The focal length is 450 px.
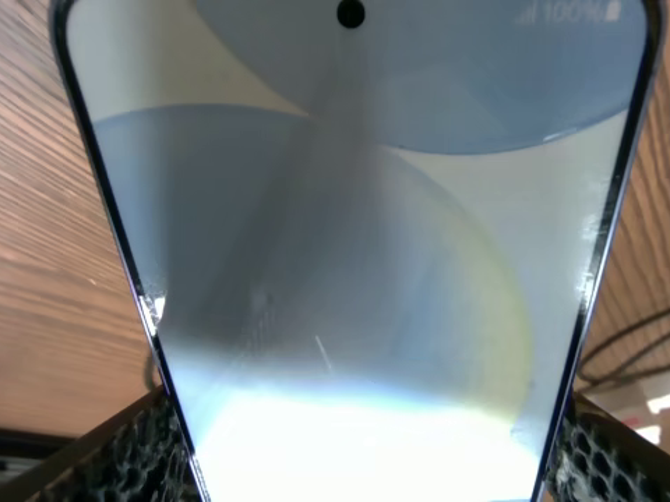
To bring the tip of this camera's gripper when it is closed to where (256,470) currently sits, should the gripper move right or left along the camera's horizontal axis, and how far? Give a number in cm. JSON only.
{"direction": "left", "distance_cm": 2.4}

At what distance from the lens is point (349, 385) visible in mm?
80

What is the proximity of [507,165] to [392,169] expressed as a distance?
0.016 metres

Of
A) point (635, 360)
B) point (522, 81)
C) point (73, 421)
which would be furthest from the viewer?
point (635, 360)

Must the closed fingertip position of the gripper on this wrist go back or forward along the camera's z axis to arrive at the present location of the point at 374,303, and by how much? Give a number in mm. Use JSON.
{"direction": "back", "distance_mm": 23}

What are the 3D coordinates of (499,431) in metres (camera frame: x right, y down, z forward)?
(0.030, 0.033, 0.081)

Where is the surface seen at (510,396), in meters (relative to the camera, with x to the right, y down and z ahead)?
(0.031, 0.026, 0.077)

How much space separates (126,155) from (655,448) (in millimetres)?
87

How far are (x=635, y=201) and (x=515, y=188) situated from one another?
0.187m

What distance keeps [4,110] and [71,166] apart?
0.080 ft

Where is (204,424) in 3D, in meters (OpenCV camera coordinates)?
(-0.024, 0.033, 0.088)

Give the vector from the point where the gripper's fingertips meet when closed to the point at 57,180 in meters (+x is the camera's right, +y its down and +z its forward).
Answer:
(-0.103, -0.058, 0.070)

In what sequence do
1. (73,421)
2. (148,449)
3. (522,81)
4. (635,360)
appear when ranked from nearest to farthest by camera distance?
(522,81) < (148,449) < (73,421) < (635,360)

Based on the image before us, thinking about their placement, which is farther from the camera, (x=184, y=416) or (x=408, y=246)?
(x=184, y=416)

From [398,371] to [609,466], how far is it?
0.036 m

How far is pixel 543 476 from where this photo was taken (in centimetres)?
8.5

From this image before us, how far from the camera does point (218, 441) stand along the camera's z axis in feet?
0.295

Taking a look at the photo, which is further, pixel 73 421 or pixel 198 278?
pixel 73 421

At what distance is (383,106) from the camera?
58mm

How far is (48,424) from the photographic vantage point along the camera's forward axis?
35.6 cm

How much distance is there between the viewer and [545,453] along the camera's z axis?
3.23 inches

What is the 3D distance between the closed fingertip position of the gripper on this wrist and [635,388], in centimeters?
49.2

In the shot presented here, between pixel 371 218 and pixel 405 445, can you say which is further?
pixel 405 445

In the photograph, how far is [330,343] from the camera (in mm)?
76

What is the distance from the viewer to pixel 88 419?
1.168ft

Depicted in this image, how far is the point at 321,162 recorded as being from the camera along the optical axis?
2.45 inches

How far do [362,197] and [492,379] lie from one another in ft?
0.131
